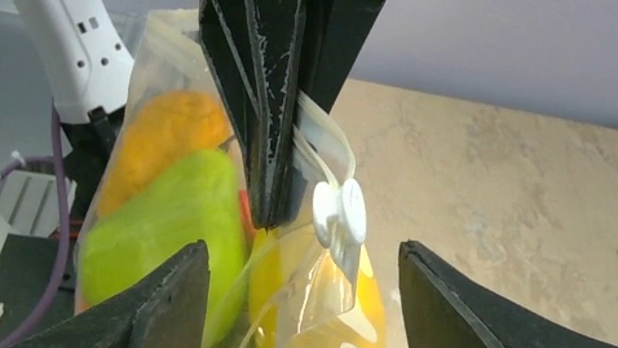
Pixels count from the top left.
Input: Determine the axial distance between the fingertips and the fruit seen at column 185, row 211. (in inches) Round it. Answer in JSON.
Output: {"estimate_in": 2}
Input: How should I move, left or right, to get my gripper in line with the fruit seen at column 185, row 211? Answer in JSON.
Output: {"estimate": "left"}
